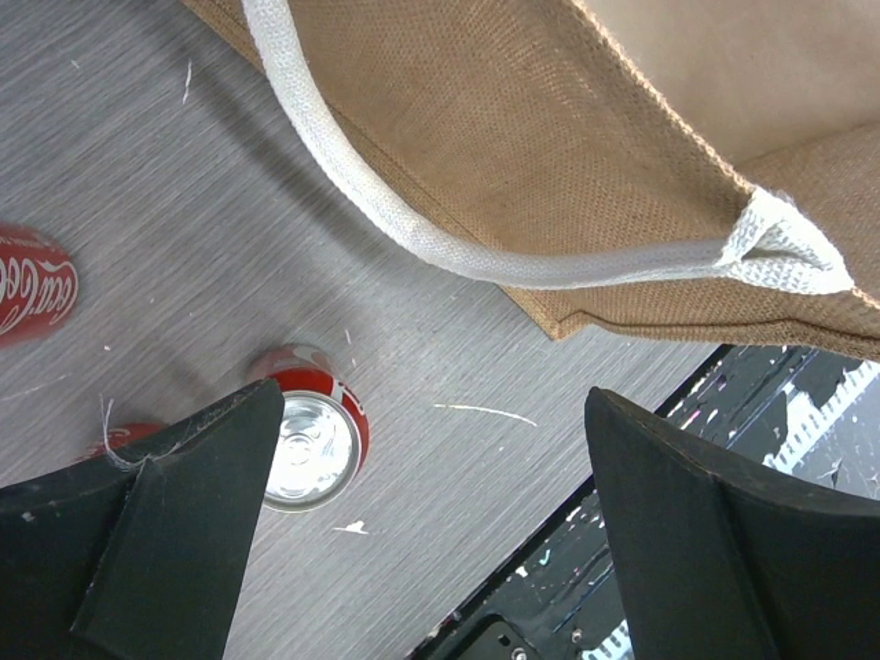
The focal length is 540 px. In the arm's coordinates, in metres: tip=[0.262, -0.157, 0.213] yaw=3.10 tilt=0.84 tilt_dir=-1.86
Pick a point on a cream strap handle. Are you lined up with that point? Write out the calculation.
Cream strap handle: at (774, 248)
Going straight down, the gripper lands at: (352, 336)
Gap right in the image ≈ 0.073 m
Gap up in the image ≈ 0.039 m
Image right, in the arm's axes = (cos(yaw), sin(yaw)) = (cos(3.10), sin(3.10)) = (-0.999, 0.042)
Image up, in the arm's axes = (-sin(yaw), cos(yaw)) = (-0.042, -0.999)
Move = gap right × image right + gap up × image up = 0.073 × (-0.999, 0.042) + 0.039 × (-0.042, -0.999) = (-0.075, -0.036) m
Goal = tip + move = (0.262, -0.157) + (-0.075, -0.036) = (0.187, -0.193) m
Distance to move = √((-0.075)² + (-0.036)²) = 0.083 m
Lined up (within 0.02 m)? 0.083 ≥ 0.02, so no
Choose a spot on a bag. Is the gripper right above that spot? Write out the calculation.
Bag: at (490, 129)
Going straight down, the gripper lands at: (352, 336)
Gap right in the image ≈ 0.038 m
Gap up in the image ≈ 0.092 m
Image right, in the arm's axes = (cos(yaw), sin(yaw)) = (cos(3.10), sin(3.10)) = (-0.999, 0.042)
Image up, in the arm's axes = (-sin(yaw), cos(yaw)) = (-0.042, -0.999)
Move = gap right × image right + gap up × image up = 0.038 × (-0.999, 0.042) + 0.092 × (-0.042, -0.999) = (-0.042, -0.090) m
Goal = tip + move = (0.262, -0.157) + (-0.042, -0.090) = (0.220, -0.247) m
Distance to move = √((-0.042)² + (-0.090)²) = 0.099 m
Lined up (within 0.02 m)? 0.099 ≥ 0.02, so no
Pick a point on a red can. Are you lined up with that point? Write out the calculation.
Red can: at (37, 275)
Going straight down, the gripper lands at: (352, 336)
Gap right in the image ≈ -0.150 m
Gap up in the image ≈ 0.035 m
Image right, in the arm's axes = (cos(yaw), sin(yaw)) = (cos(3.10), sin(3.10)) = (-0.999, 0.042)
Image up, in the arm's axes = (-sin(yaw), cos(yaw)) = (-0.042, -0.999)
Move = gap right × image right + gap up × image up = -0.150 × (-0.999, 0.042) + 0.035 × (-0.042, -0.999) = (0.148, -0.041) m
Goal = tip + move = (0.262, -0.157) + (0.148, -0.041) = (0.410, -0.198) m
Distance to move = √(0.148² + (-0.041)²) = 0.154 m
Lined up (within 0.02 m)? 0.154 ≥ 0.02, so no
